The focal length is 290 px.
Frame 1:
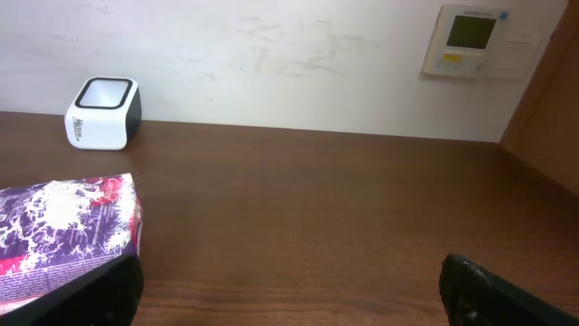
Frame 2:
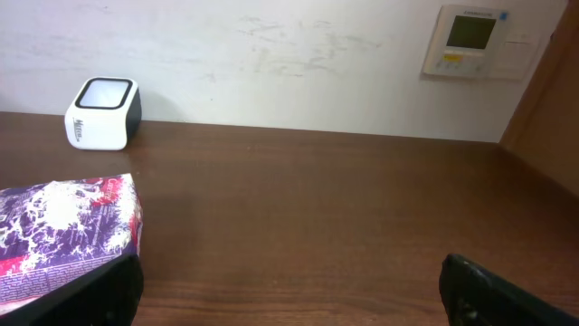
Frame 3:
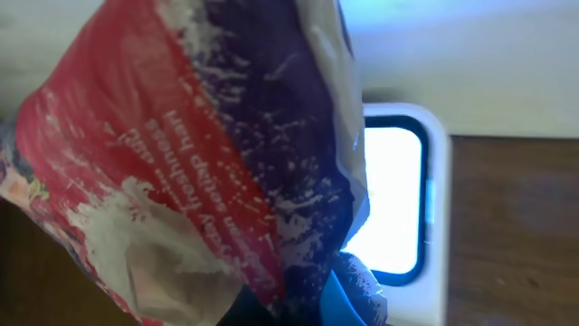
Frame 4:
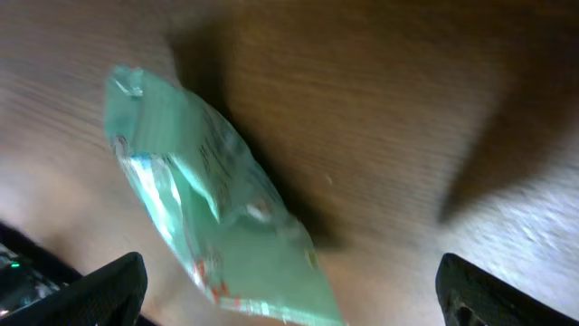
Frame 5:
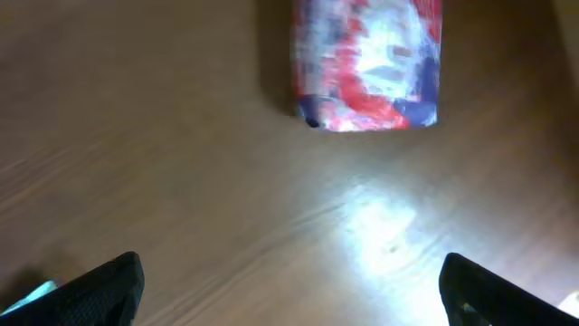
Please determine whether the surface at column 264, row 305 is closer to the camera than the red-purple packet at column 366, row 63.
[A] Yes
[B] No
[B]

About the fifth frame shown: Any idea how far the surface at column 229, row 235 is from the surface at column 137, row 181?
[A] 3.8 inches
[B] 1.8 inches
[A]

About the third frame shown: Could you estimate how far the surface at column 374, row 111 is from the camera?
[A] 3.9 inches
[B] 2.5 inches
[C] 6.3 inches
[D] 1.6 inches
[C]

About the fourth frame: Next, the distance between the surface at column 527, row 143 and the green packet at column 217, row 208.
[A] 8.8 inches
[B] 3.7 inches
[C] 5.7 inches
[B]

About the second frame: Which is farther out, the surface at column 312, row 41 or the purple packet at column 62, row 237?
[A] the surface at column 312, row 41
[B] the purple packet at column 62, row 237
[A]

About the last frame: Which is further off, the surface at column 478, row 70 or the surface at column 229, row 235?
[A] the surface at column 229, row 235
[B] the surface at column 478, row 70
[B]

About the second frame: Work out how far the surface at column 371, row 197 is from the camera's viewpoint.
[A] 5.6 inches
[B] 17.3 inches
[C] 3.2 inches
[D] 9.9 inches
[B]

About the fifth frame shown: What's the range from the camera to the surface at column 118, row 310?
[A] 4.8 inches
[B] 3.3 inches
[B]

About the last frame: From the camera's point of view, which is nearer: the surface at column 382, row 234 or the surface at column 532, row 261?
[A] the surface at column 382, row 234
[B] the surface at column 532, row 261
[A]

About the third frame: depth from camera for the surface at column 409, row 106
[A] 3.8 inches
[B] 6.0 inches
[B]

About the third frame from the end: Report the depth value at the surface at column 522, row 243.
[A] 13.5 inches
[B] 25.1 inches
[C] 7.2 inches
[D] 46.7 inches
[C]

